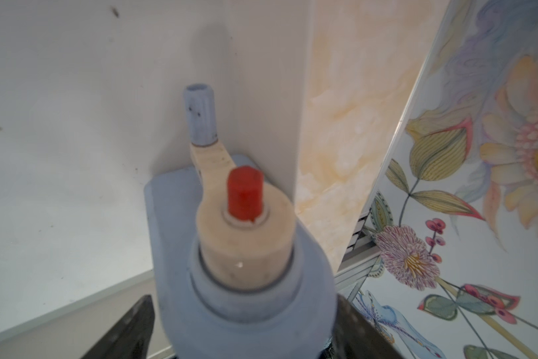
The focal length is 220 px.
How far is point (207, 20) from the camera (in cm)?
8.0
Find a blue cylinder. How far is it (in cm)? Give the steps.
Pixel: (197, 92)
Opposite edges: (186, 116), (215, 113)
Size in pixels = √((215 - 186)² + (116 - 113)²) = 29 px
True size ≈ 1.1 cm
Distance from the camera = focal length · true size / size in pixels = 220 · 1.1 / 29 = 8.3 cm
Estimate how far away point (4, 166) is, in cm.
8.4
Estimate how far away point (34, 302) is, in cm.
12.9
